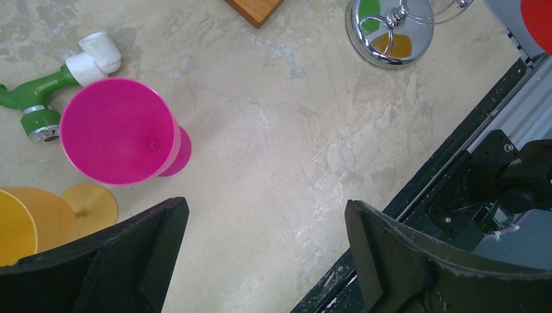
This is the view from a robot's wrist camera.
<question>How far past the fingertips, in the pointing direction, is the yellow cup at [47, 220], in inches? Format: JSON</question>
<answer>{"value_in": 1.1}</answer>
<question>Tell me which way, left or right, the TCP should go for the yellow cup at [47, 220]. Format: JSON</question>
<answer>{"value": "left"}</answer>
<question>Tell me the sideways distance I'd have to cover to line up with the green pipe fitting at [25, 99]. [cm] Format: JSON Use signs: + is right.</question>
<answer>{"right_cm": -28.8}</answer>
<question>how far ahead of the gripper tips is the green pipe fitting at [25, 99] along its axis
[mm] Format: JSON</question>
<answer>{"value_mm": 186}</answer>
